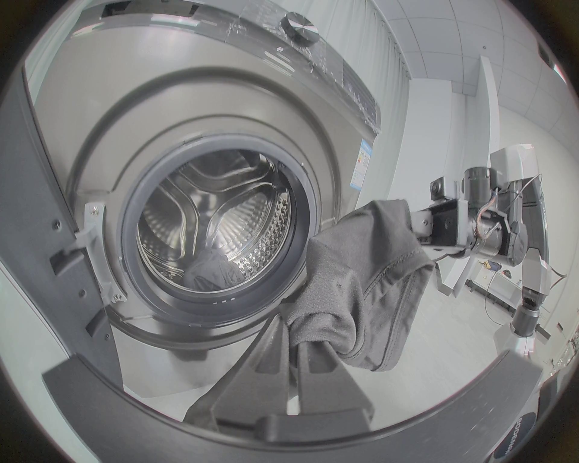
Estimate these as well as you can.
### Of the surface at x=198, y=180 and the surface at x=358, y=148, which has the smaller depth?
the surface at x=358, y=148

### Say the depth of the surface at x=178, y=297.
0.236 metres

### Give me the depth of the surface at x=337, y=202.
0.328 metres

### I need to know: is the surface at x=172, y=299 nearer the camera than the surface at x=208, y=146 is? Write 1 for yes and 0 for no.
0

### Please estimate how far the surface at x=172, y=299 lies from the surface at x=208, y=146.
0.242 metres

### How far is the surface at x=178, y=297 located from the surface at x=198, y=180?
0.301 metres

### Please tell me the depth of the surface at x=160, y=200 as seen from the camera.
0.341 metres

